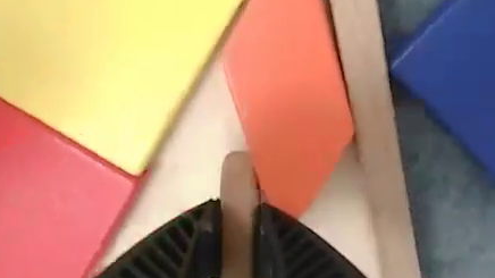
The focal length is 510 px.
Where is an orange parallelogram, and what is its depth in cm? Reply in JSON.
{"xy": [290, 89], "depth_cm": 12.0}
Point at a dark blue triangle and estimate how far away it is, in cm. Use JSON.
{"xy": [487, 79], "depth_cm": 11.7}
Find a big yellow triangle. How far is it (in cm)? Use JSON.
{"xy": [103, 33], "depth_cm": 11.9}
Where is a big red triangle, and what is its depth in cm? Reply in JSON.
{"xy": [7, 203], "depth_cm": 13.3}
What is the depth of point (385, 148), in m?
0.123
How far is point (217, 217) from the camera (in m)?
0.116
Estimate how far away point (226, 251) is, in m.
0.116
